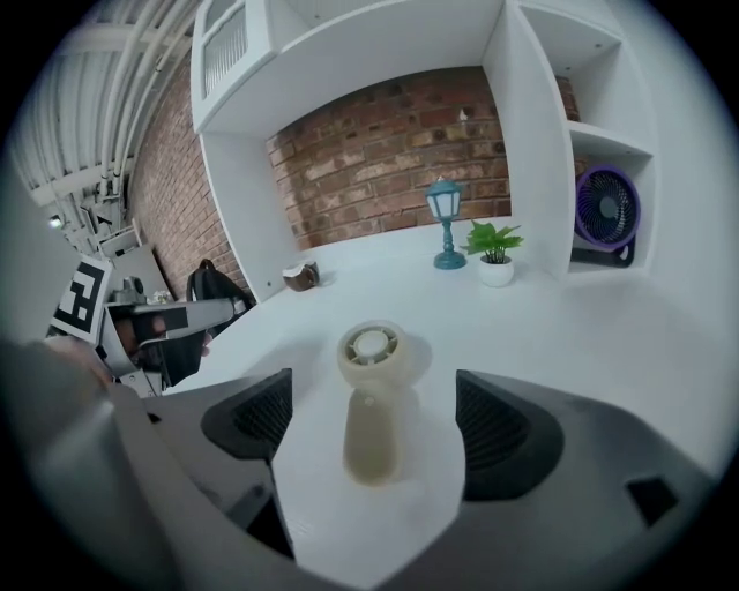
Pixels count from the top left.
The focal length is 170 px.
[request] Could you estimate how far point [520, 373] is from the camera? (Unit: mm) A rough figure will do. Reply in plain English.
[reply] Roughly 129 mm from the viewpoint.
[request] depth from camera for point [515, 240]
(Unit: mm) A rough figure will do. Reply in plain English.
[reply] Point [515, 240] sits about 223 mm away.
[request] farther from camera: point [402, 387] or point [334, 364]? Reply in plain English.
[reply] Looks like point [334, 364].
